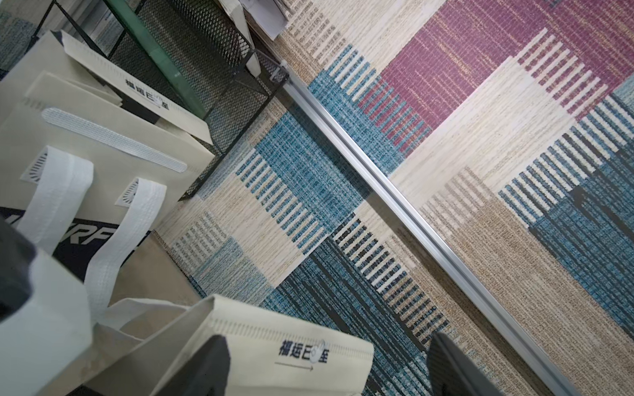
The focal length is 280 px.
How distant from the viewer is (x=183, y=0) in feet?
1.309

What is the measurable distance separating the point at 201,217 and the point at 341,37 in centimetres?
41.8

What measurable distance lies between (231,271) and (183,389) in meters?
0.521

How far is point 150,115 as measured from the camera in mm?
229

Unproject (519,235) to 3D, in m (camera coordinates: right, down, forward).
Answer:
(0.331, 0.058, 0.450)

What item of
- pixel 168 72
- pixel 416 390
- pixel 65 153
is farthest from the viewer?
pixel 416 390

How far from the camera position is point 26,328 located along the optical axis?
0.234 ft

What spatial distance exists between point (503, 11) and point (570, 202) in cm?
30.3

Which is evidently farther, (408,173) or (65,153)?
(408,173)

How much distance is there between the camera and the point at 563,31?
1.361 ft

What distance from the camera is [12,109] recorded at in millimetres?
161

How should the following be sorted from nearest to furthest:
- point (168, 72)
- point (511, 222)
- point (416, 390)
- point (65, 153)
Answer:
point (65, 153)
point (168, 72)
point (511, 222)
point (416, 390)

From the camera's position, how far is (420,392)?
501 mm

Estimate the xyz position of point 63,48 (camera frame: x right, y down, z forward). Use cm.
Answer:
(-15.7, -8.6, 18.0)

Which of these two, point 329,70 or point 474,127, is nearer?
point 474,127

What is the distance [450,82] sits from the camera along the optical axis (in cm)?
46.0

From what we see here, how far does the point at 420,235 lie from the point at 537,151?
0.223m

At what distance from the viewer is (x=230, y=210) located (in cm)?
56.7

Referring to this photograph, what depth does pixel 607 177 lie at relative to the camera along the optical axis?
41.5 cm

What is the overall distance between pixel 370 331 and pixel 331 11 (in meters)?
0.543

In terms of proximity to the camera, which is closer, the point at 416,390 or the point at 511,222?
the point at 511,222

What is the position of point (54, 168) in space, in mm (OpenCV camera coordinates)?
(-158, -17, 177)

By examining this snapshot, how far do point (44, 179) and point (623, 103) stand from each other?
675 millimetres
